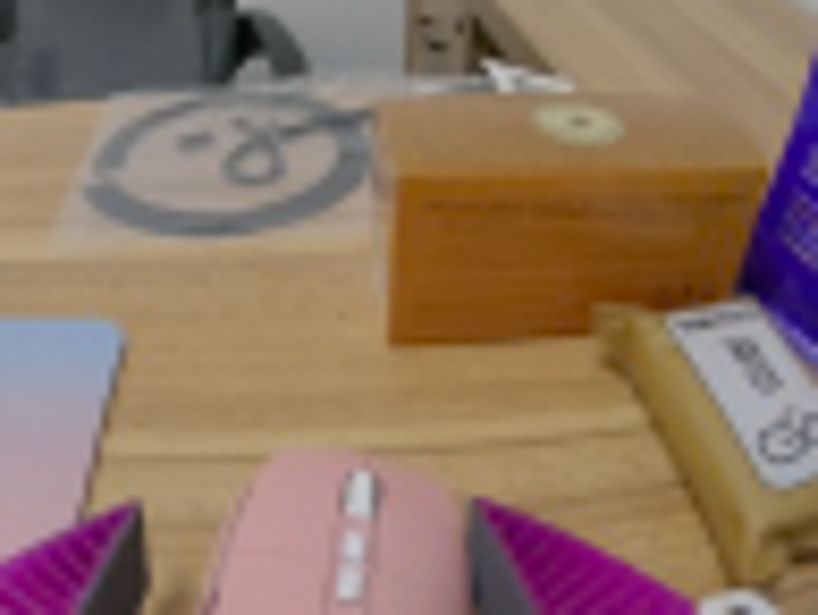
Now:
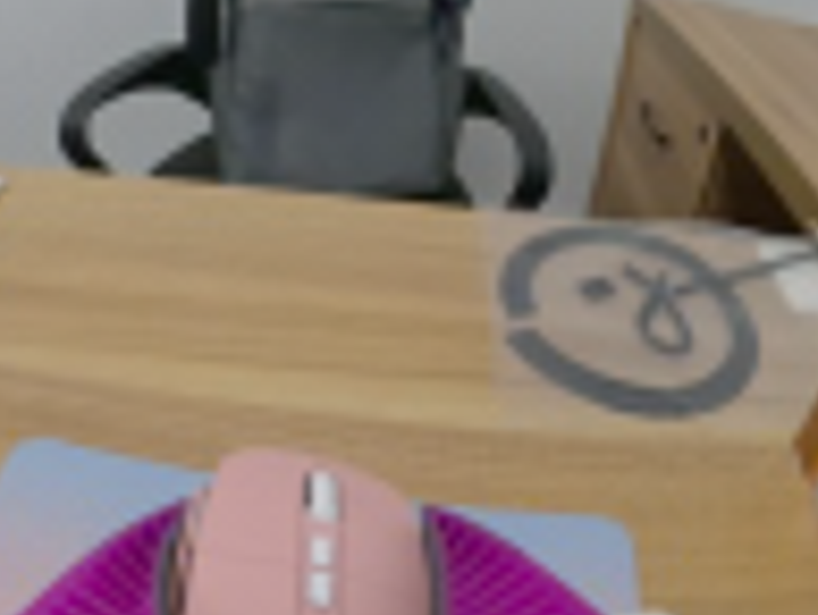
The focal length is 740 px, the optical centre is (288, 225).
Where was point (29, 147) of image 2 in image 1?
out of view
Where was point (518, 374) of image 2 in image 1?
[81, 217]
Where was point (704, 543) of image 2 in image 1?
[214, 341]
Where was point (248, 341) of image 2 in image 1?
out of view
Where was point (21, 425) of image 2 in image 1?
out of view
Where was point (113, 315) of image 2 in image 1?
out of view
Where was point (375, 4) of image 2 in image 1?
out of view
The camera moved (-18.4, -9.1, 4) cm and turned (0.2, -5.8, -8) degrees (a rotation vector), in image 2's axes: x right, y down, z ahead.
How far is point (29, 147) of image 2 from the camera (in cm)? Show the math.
Match in image 1: out of view, so can't triangulate
Depth ≈ 187.9 cm
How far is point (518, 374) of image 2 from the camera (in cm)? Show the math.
Match in image 1: (81, 217)
Lens distortion: too large to triangulate
Depth ≈ 35.2 cm
